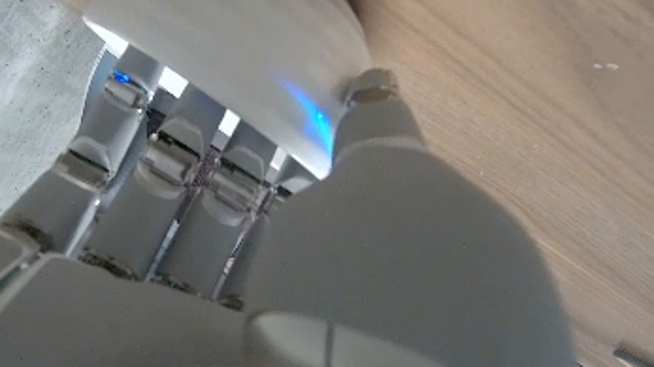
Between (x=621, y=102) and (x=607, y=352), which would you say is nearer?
(x=621, y=102)

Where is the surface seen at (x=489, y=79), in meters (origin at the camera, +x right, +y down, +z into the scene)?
(0.060, -0.038, 0.184)

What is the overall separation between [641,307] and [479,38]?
0.980 ft

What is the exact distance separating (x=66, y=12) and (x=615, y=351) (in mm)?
919

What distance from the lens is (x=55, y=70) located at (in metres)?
0.724

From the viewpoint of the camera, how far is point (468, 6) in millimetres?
149

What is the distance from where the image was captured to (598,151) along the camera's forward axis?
192 mm

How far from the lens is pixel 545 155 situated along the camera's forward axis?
21.9cm

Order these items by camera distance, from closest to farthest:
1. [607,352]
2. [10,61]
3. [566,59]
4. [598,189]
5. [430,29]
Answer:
[566,59] < [430,29] < [598,189] < [10,61] < [607,352]

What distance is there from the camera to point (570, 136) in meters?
0.192

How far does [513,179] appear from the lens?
0.884ft

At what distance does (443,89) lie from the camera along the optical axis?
0.690 ft

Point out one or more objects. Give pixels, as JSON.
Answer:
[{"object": "bowl", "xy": [225, 8]}]

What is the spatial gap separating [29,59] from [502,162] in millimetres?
712

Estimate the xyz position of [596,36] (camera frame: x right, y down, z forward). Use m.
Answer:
(0.071, -0.037, 0.136)

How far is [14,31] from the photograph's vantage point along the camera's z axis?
1.758 feet

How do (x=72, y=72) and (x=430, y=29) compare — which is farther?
(x=72, y=72)

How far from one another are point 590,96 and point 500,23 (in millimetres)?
40
